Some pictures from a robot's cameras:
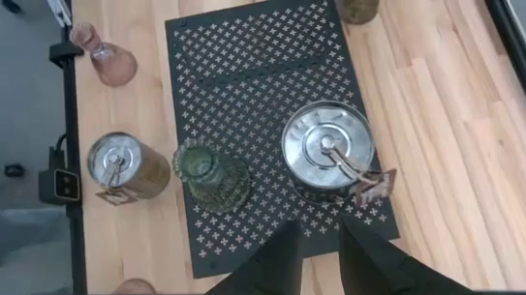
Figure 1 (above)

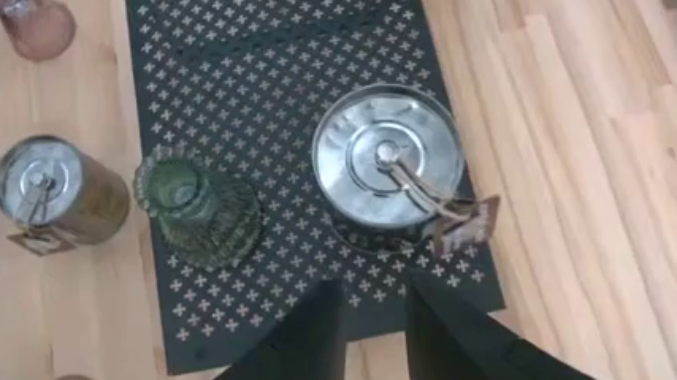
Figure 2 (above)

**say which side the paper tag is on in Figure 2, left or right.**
Right.

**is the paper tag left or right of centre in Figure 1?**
Right.

